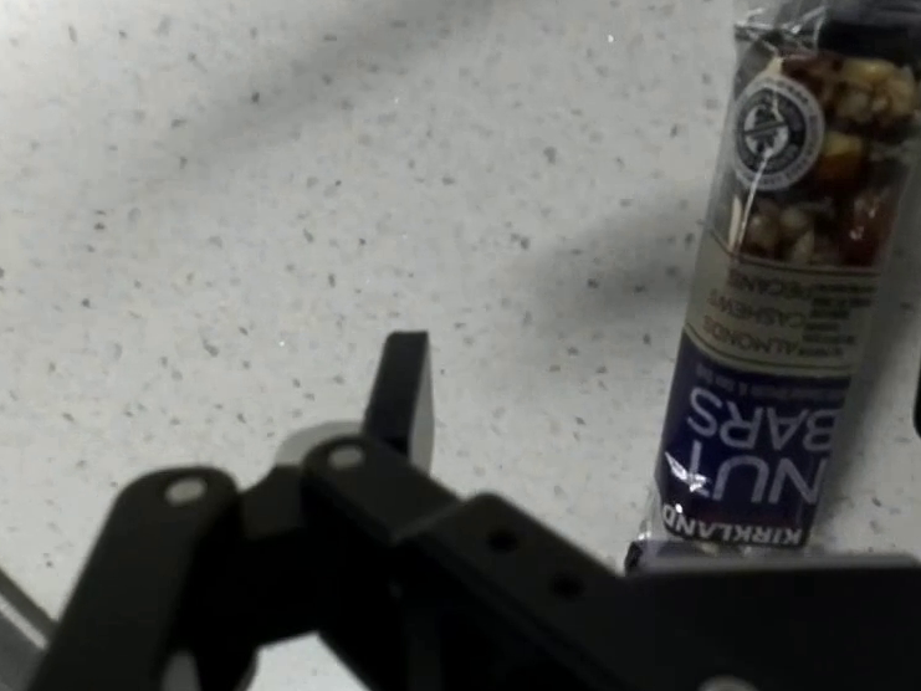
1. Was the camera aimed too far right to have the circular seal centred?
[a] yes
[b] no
[b]
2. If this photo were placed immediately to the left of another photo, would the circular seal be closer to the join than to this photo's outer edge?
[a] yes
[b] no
[a]
